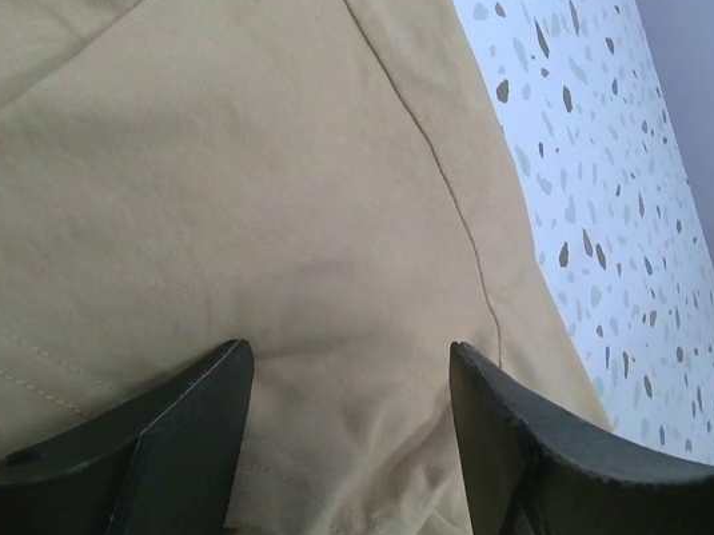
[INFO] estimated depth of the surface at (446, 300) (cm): 21.6
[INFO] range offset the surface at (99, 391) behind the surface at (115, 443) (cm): 4.7
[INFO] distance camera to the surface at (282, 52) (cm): 17.5
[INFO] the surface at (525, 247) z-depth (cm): 26.7
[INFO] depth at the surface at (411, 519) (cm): 18.1
